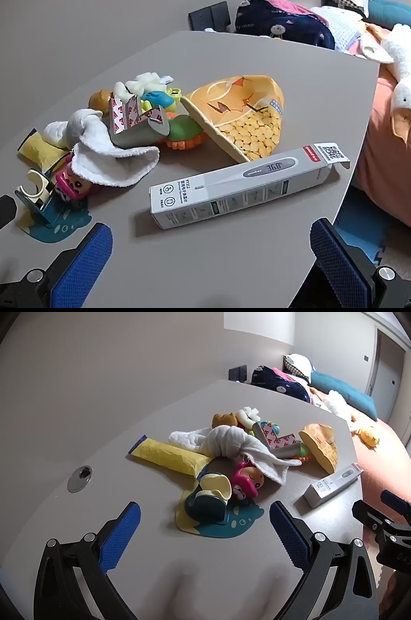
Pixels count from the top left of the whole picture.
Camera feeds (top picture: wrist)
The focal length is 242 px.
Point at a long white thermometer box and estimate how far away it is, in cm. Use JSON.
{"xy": [242, 184], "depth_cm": 17.5}
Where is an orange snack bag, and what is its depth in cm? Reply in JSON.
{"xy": [246, 119], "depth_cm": 22.2}
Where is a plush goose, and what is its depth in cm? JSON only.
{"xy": [407, 80], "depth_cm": 61.8}
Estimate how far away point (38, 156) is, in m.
0.25
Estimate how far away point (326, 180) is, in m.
0.20
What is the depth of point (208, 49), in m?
0.45
